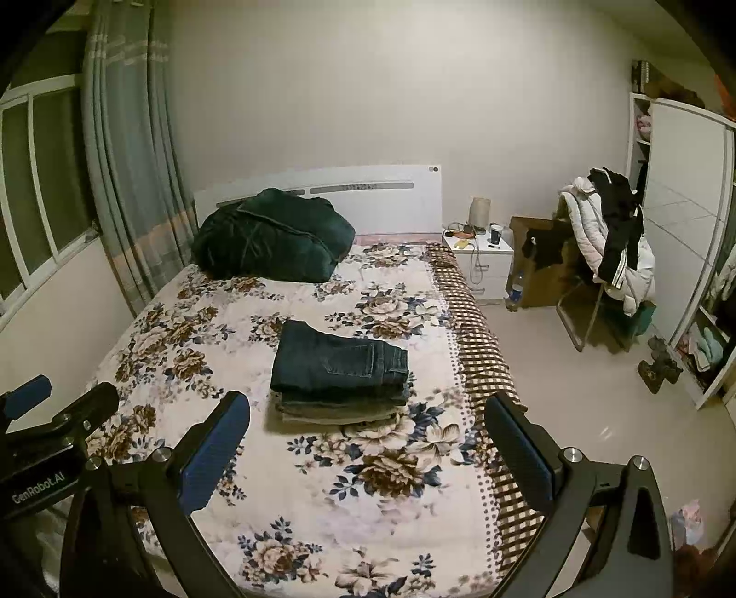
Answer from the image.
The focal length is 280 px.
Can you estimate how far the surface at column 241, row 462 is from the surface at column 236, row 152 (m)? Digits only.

1.93

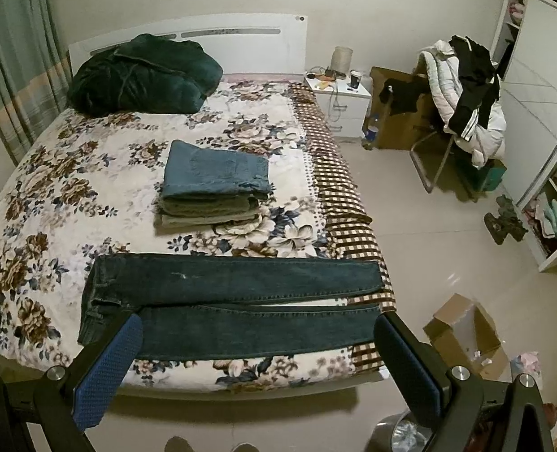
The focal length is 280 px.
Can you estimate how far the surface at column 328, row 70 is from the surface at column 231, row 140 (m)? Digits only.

1.22

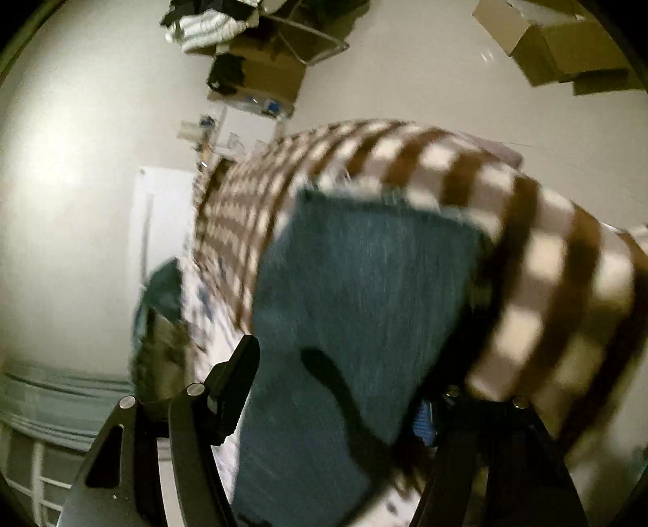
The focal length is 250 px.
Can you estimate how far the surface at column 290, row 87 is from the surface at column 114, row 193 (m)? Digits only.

1.46

